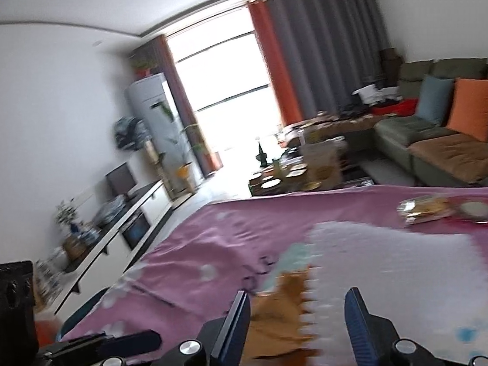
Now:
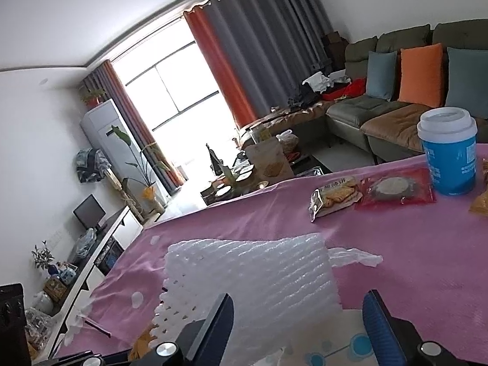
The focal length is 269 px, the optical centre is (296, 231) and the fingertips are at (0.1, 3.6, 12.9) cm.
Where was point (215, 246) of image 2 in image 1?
[373, 232]
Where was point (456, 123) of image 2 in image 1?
out of view
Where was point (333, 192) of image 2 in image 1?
[427, 204]
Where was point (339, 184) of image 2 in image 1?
[431, 199]
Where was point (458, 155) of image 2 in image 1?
out of view
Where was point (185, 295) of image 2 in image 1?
[345, 273]
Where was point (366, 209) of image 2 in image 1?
[455, 225]
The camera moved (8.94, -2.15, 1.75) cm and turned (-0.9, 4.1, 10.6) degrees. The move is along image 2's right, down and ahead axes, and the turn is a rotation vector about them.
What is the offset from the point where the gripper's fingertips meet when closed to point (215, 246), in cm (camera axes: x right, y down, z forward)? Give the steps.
Same point in image 1: (373, 232)
Lens distortion: small
Without the rotation = (373, 232) rotated by (0.9, -4.1, -10.6) degrees = (351, 216)
Disparity in x = 351 − 215 = 136 px
Pixels from centre = 351 − 296 = 55 px
Depth = (focal length × move right − pixels from centre × move ahead) ÷ disparity = (269 × 8.94 − 55 × 1.75) ÷ 136 = (2404.86 − 96.25) ÷ 136 = 2308.61 ÷ 136 = 17.0 cm
Right of the camera = (x − centre x) × depth ÷ focal length = (215 − 296) × 17.0 ÷ 269 = -5.1 cm
Down from the camera = (y − centre y) × depth ÷ focal length = (246 − 231) × 17.0 ÷ 269 = 0.9 cm
Offset = (right, down, depth) − fingertips = (-5.1, 0.9, 17.0) − (0.1, 3.6, 12.9) = (-5.2, -2.7, 4.1) cm
Between the fingers? no
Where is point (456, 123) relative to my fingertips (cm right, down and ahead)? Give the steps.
Same point in image 1: out of view, so can't triangulate
Depth by eye ≈ 19.0 cm
Right of the camera ≈ 14.0 cm
Down from the camera ≈ -9.5 cm
Offset = (right, down, depth) − fingertips = (14.0, -9.5, 19.0) − (0.1, 3.6, 12.9) = (13.9, -13.1, 6.1) cm
Between the fingers? no
